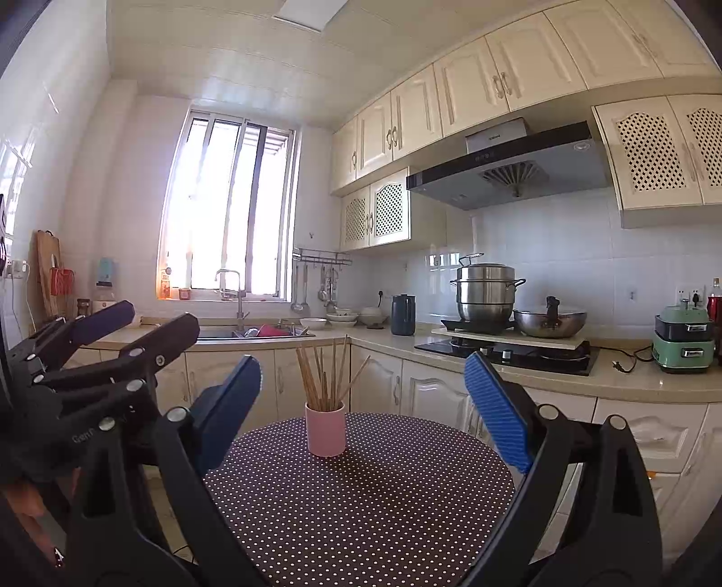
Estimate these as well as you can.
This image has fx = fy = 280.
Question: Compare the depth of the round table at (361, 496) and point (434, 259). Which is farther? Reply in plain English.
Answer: Of the pair the round table at (361, 496) and point (434, 259), the one farther out is point (434, 259).

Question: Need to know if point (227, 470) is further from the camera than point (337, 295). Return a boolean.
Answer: false

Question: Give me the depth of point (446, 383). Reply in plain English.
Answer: The distance from the camera to point (446, 383) is 0.96 meters.

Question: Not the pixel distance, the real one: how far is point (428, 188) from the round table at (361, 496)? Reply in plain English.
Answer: As the crow flies, point (428, 188) to the round table at (361, 496) is 1.23 meters.

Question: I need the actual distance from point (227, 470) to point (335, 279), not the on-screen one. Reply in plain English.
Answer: A straight line from point (227, 470) to point (335, 279) would be 1.75 meters long.

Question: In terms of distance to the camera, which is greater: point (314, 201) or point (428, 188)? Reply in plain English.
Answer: Measured from the camera, the farther of point (314, 201) and point (428, 188) is point (314, 201).

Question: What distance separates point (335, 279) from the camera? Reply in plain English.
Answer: The camera depth at point (335, 279) is 2.10 meters.

